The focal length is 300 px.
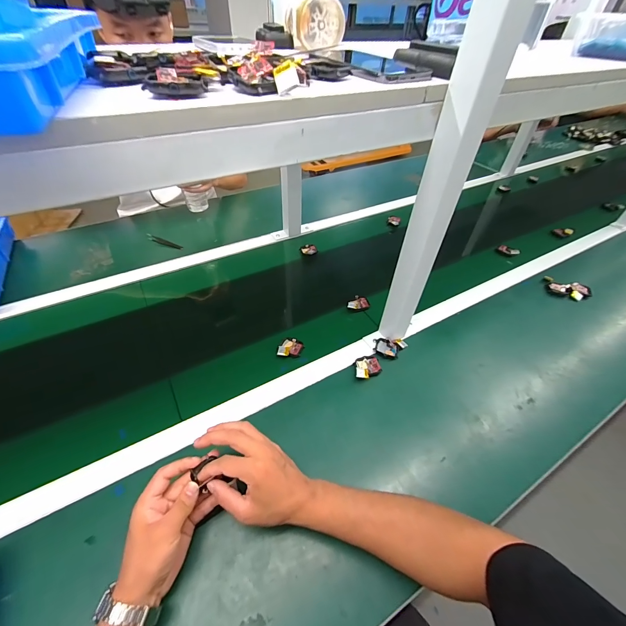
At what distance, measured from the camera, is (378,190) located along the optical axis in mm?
1072

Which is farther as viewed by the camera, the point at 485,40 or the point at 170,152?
the point at 485,40

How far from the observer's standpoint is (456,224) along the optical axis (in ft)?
4.54

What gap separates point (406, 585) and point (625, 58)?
90.0 cm

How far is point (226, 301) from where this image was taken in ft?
4.34

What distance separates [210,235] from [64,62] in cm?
70.3

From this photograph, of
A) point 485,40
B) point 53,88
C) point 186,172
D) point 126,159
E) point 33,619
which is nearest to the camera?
point 53,88

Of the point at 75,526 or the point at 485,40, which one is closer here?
the point at 485,40

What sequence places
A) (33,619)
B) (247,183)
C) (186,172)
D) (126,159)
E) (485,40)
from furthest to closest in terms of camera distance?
(247,183) > (33,619) > (485,40) > (186,172) > (126,159)

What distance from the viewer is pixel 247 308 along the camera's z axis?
1.32 m

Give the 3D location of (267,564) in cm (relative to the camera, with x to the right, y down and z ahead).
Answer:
(-5.4, 30.4, 36.7)

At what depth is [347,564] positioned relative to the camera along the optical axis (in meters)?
0.37

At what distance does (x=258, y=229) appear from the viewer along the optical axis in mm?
1157

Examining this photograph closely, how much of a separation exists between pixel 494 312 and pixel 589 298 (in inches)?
9.26

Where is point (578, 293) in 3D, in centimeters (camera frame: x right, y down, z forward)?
(59.1, -4.4, 67.7)

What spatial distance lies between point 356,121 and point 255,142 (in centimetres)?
11.0

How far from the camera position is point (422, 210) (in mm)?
423

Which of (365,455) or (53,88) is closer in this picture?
(53,88)

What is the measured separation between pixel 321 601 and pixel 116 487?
29.8cm

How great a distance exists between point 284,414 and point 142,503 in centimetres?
21.0

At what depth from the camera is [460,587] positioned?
315 mm

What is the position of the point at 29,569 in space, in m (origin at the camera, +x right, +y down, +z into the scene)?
(-0.329, 0.298, 0.353)

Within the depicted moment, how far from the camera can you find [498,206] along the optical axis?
1.21m
